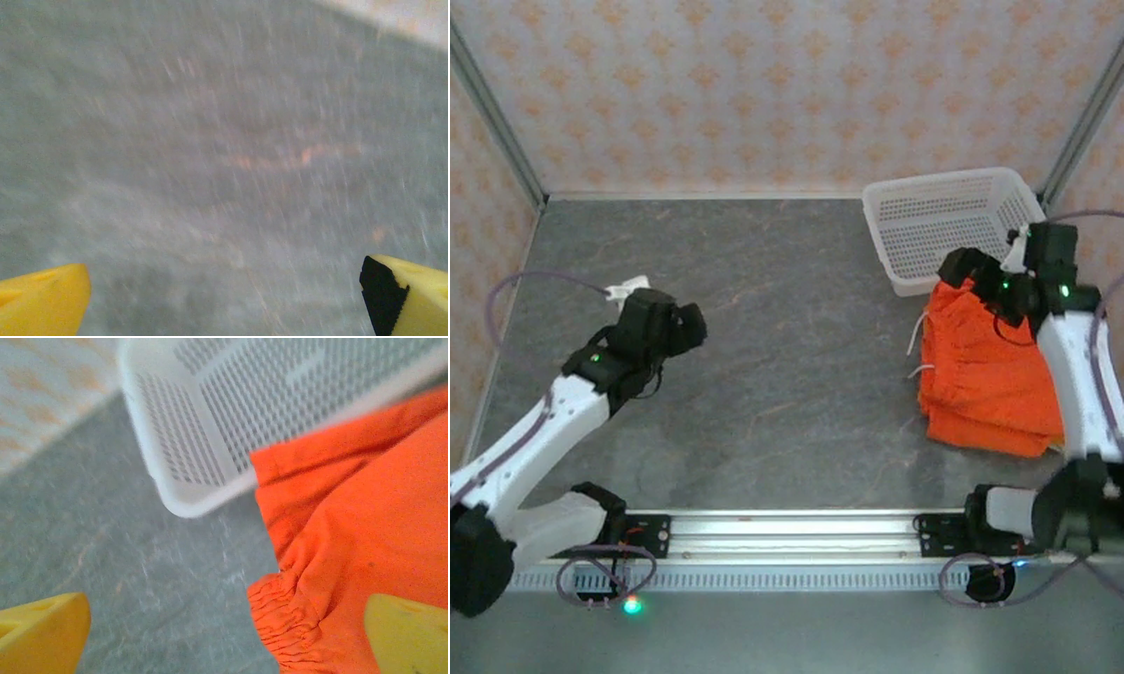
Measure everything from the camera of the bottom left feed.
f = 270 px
Prompt: Which side of the fingers is the gathered waistband located at column 287, row 618 on, and how far over?
Response: Should be 3.8 cm to the right.

Prompt: In the wrist camera image, does the gripper need to move up or down to point straight at the gathered waistband located at column 287, row 618?
Response: Go down.

Prompt: what's the forward distance to the gathered waistband located at column 287, row 618 from the fingertips along the gripper's axis
Response: Roughly 5.5 cm ahead of the tips.

